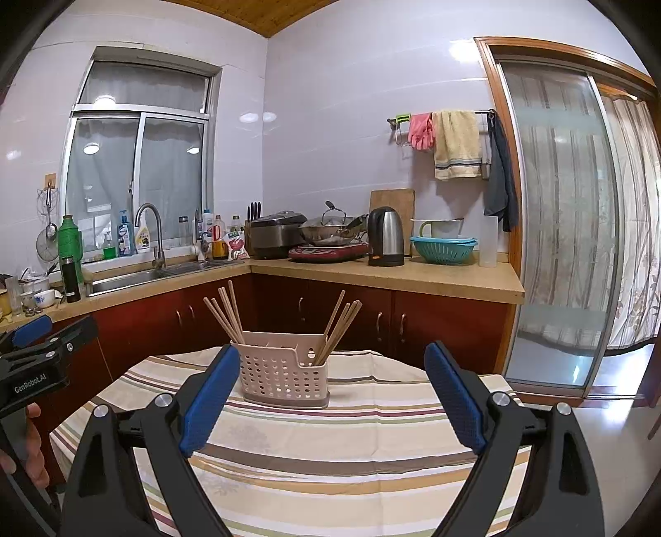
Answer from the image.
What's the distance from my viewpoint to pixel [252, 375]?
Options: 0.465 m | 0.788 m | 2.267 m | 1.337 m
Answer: 0.465 m
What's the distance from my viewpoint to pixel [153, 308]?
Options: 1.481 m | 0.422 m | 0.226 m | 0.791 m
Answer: 0.791 m
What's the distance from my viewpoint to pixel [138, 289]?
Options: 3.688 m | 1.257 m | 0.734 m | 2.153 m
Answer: 0.734 m
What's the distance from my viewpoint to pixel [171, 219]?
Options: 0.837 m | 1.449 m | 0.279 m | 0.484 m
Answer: 1.449 m
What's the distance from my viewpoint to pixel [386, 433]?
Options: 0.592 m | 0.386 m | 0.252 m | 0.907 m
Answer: 0.386 m
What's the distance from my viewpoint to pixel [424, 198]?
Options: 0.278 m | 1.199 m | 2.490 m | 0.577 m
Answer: 1.199 m
